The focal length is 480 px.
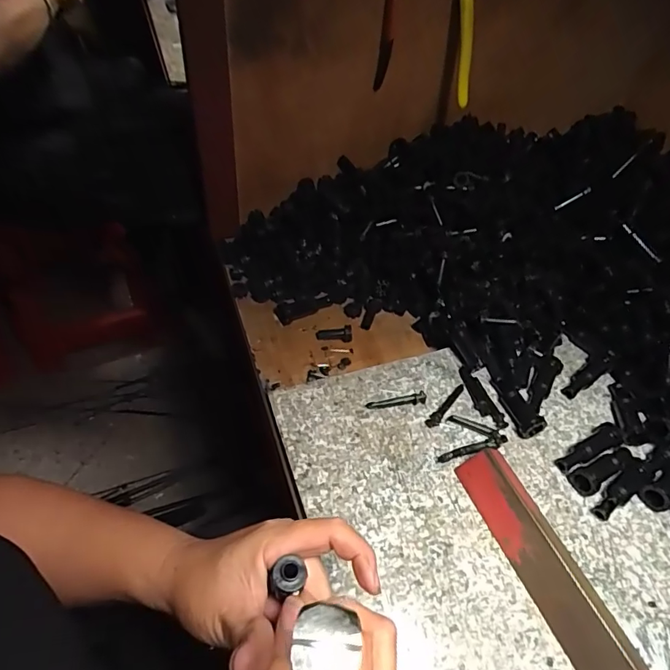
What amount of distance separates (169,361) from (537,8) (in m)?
1.200

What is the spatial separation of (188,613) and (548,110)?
2.373ft

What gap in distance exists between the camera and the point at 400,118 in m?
0.613

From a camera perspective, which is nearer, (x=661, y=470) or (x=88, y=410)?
(x=661, y=470)

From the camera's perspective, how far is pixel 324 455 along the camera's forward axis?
42.6 cm

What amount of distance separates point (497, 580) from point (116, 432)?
120.4 centimetres

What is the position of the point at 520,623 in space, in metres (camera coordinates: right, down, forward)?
(0.136, 0.212, 0.354)

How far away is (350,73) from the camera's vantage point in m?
0.513

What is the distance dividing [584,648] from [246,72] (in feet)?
1.902

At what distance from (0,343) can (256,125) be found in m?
1.198

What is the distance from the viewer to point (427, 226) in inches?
22.32

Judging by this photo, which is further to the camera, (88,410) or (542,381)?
(88,410)

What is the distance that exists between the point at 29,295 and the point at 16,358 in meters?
0.203

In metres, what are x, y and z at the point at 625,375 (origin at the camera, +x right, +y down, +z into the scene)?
(0.307, 0.042, 0.509)

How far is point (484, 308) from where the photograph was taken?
519mm

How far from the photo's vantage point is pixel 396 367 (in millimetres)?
496

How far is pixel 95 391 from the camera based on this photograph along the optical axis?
1.393 meters

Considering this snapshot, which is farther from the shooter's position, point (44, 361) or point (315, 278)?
point (44, 361)

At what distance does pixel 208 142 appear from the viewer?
63.3cm

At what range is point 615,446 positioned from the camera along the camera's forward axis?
0.447m

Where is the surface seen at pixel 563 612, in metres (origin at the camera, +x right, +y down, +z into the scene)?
(0.166, 0.201, 0.350)

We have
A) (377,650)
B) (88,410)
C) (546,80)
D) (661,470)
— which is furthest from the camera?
(88,410)

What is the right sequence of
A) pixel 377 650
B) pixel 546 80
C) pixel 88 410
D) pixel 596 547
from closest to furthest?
pixel 377 650 < pixel 596 547 < pixel 546 80 < pixel 88 410
